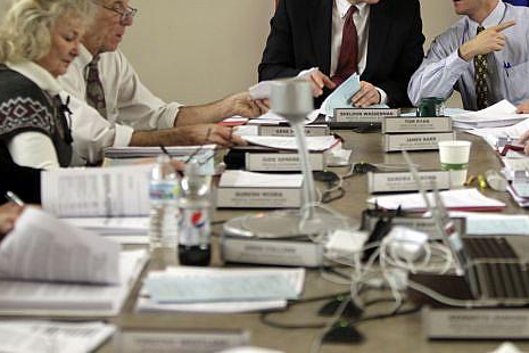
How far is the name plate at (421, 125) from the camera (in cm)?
332.2
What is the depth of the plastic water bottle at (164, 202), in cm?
194.8
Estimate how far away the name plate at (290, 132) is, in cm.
332.3
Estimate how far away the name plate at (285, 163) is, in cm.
271.5
